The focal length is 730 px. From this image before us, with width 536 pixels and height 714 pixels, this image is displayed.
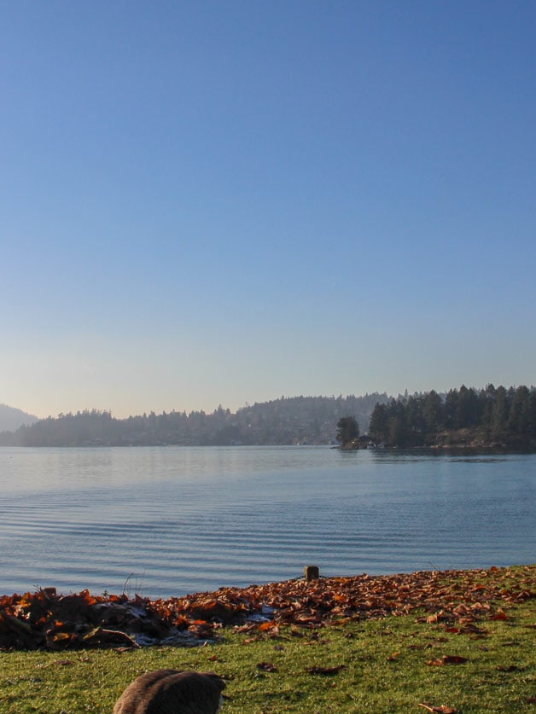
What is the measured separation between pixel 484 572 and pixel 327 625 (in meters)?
8.66

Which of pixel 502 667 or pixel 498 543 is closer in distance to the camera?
pixel 502 667

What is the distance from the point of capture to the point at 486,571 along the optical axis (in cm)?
1916

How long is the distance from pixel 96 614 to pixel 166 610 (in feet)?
4.58

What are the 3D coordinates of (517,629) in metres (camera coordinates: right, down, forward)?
(3.62, 4.00, 10.31)

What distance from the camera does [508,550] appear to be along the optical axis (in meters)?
32.6

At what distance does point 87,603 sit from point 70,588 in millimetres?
15726

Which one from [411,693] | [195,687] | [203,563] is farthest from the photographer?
[203,563]

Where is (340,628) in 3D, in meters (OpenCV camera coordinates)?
(1.13, 4.25, 11.08)

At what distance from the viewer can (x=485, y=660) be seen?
27.9 feet

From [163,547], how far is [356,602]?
78.5 feet

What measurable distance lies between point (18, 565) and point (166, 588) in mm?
9701

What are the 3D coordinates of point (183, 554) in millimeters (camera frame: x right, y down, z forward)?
(-3883, 9255, 33512)

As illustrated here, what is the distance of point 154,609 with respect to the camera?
1150 centimetres

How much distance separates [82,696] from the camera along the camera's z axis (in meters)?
7.47

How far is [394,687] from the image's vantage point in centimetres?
752

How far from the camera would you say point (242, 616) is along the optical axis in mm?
12267

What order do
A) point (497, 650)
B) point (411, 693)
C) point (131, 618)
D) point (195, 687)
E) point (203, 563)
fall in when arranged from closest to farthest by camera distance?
1. point (195, 687)
2. point (411, 693)
3. point (497, 650)
4. point (131, 618)
5. point (203, 563)

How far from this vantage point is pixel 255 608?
12.8 metres

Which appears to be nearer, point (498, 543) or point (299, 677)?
point (299, 677)

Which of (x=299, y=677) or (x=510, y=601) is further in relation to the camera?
(x=510, y=601)

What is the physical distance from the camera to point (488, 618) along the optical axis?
11.4m

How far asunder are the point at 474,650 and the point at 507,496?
55.3 m
